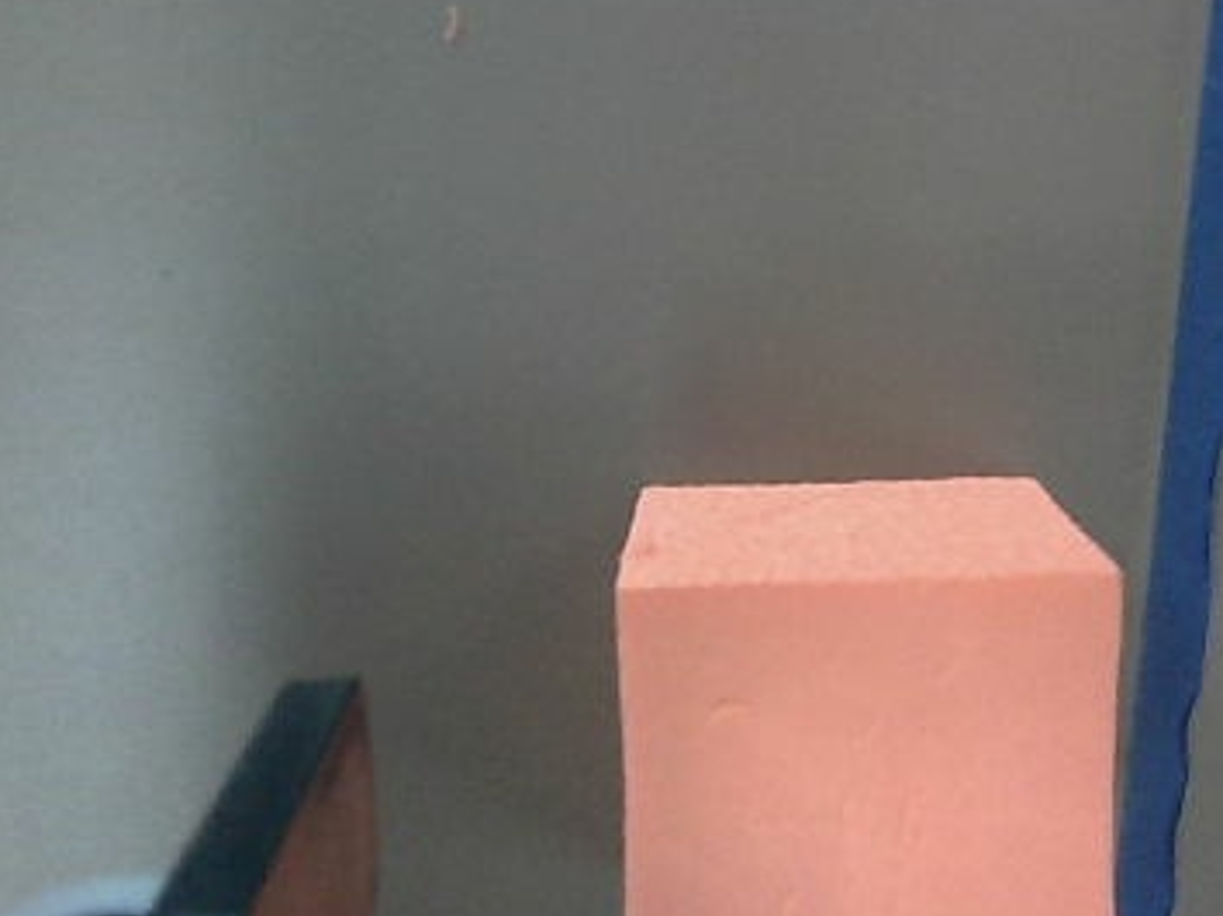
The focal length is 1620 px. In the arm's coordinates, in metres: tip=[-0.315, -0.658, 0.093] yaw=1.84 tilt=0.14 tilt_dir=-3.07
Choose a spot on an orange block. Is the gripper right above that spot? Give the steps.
Orange block: pixel (868, 668)
Spot straight below the gripper: (831, 652)
Offset right in the image: about 0.005 m
Offset up in the image: about -0.002 m
Image right, in the arm's axes = (cos(yaw), sin(yaw)) = (cos(1.84), sin(1.84)) = (-0.266, 0.964)
Image up, in the arm's axes = (-sin(yaw), cos(yaw)) = (-0.964, -0.266)
Move = offset right * image right + offset up * image up = 0.005 * (-0.266, 0.964) + (-0.002) * (-0.964, -0.266) = (0.001, 0.005) m
Goal = tip + move = (-0.315, -0.658) + (0.001, 0.005) = (-0.314, -0.653) m
Length of the move = sqrt(0.001^2 + 0.005^2) = 0.005 m
Lined up (within 0.02 m)? 0.005 < 0.02, so yes
